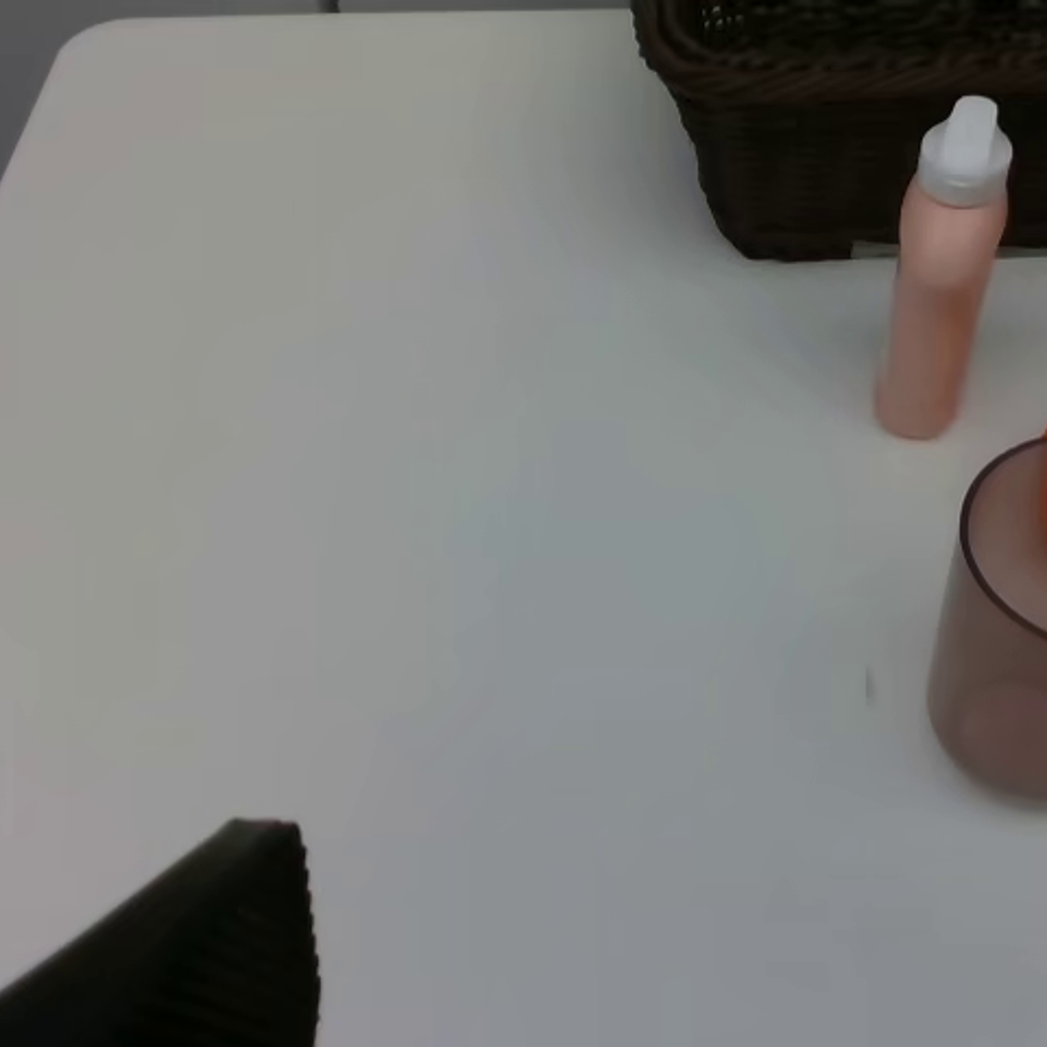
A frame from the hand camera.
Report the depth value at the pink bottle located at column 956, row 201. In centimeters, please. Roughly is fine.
I'd say 41 cm.
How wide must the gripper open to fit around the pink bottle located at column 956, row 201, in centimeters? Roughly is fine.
About 3 cm.
